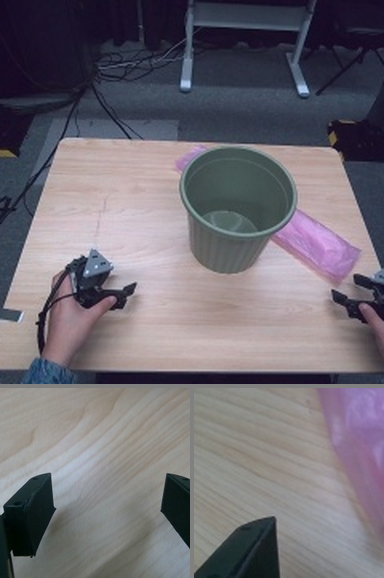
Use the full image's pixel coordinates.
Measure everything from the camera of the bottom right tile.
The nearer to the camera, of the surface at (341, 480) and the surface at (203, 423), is the surface at (341, 480).
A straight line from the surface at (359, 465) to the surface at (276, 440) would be 4.2 centimetres long.
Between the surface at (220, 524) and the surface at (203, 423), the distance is 6.0 centimetres.
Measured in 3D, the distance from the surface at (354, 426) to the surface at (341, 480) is 2.6 centimetres.
